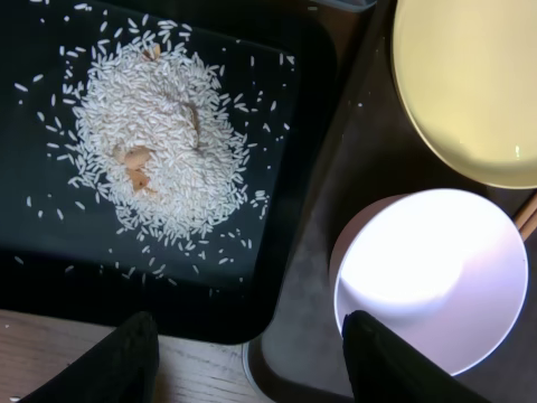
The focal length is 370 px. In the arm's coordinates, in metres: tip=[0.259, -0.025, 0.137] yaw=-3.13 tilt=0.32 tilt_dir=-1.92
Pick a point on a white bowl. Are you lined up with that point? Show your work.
White bowl: pixel (430, 262)
Spot straight below the gripper: (220, 219)
Gap right in the image ≈ 0.148 m
Gap up in the image ≈ -0.032 m
Image right, in the arm's axes = (cos(yaw), sin(yaw)) = (cos(-3.13), sin(-3.13)) = (-1.000, -0.012)
Image up, in the arm's axes = (-sin(yaw), cos(yaw)) = (0.012, -1.000)
Move = gap right × image right + gap up × image up = 0.148 × (-1.000, -0.012) + (-0.032) × (0.012, -1.000) = (-0.148, 0.030) m
Goal = tip + move = (0.259, -0.025) + (-0.148, 0.030) = (0.111, 0.005) m
Length of the move = √((-0.148)² + 0.030²) = 0.151 m
Lined up (within 0.02 m)? 0.151 ≥ 0.02, so no
